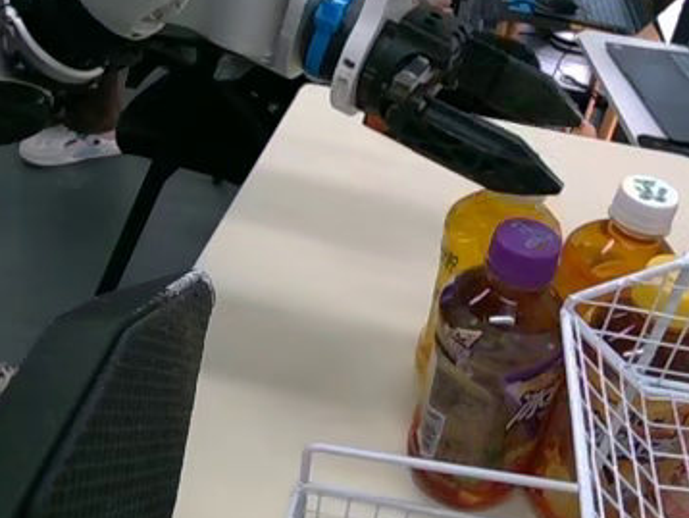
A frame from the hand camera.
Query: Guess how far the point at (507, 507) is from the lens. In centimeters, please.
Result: about 37.1 cm
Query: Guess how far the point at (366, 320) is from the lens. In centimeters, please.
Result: about 47.0 cm
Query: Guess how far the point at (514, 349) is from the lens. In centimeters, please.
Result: about 30.7 cm
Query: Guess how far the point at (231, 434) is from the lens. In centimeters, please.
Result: about 39.5 cm
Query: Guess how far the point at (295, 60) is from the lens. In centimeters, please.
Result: about 36.3 cm
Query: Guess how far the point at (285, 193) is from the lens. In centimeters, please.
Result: about 57.1 cm
